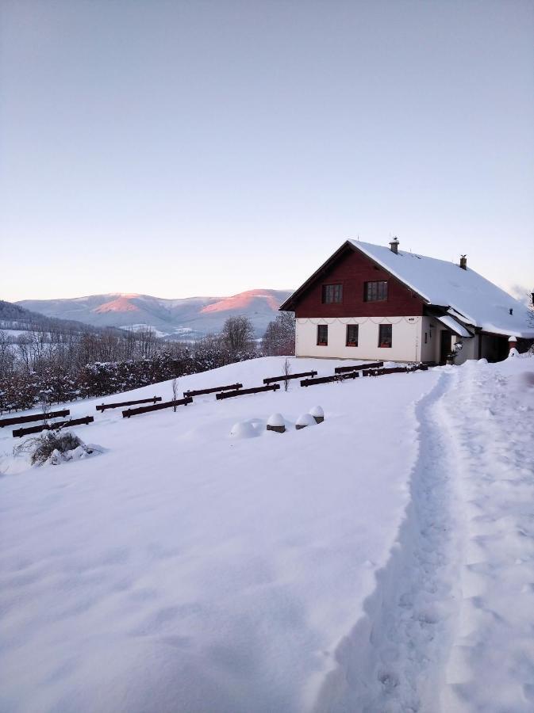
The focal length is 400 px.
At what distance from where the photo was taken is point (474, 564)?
405 cm

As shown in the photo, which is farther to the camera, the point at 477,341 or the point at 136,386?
the point at 136,386

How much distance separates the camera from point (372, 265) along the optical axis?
78.1 ft

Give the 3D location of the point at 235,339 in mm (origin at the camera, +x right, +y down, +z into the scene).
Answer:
(-3986, -2142, 50750)

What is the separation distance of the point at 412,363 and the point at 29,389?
70.7 feet

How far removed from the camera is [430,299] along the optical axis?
71.8ft

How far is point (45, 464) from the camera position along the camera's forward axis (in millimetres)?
8961

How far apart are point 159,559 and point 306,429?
576cm

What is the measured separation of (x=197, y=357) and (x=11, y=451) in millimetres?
21316

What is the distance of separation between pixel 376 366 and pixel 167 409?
11.5 meters

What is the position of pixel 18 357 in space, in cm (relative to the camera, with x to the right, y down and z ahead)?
(-4279, 21, 6962)

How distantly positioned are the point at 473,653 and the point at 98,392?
25.7 m

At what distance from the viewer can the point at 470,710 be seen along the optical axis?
2.58 m

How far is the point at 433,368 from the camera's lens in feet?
65.2

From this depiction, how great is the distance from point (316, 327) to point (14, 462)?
19.6 m

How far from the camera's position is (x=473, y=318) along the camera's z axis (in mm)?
22438

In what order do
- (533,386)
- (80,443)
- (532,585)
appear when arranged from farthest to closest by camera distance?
(533,386)
(80,443)
(532,585)

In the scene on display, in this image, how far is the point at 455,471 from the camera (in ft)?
21.4

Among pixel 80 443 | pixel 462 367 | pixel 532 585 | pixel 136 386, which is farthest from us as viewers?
pixel 136 386

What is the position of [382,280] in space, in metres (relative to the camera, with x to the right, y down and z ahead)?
(6.74, -4.44, 23.69)

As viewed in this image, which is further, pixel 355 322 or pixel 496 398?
pixel 355 322

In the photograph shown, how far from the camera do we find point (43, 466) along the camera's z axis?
889 cm

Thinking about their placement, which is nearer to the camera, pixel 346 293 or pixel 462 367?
pixel 462 367
